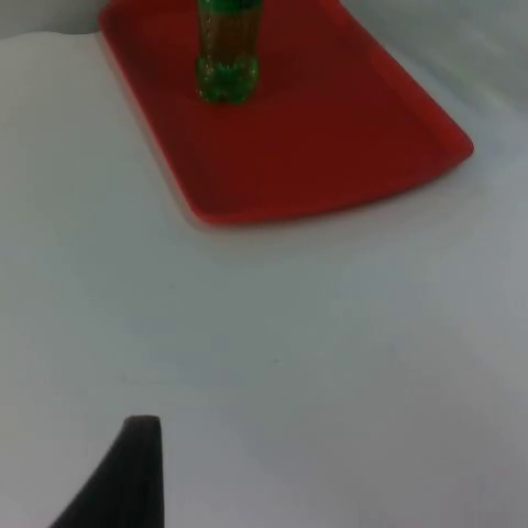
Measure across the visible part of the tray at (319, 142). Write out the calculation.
Physical size ~ 27.3 cm
Edge pixels: (142, 111), (443, 111)
Size in pixels = 443 - 142 = 301 px
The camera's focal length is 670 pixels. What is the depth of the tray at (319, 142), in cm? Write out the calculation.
Depth = focal length * physical size / size in pixels = 670 * 27.3 / 301 = 60.8 cm
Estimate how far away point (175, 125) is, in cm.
62.0
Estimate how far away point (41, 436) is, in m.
0.426
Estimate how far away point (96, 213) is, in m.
0.552
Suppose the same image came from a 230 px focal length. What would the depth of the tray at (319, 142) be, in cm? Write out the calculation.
Depth = focal length * physical size / size in pixels = 230 * 27.3 / 301 = 20.9 cm
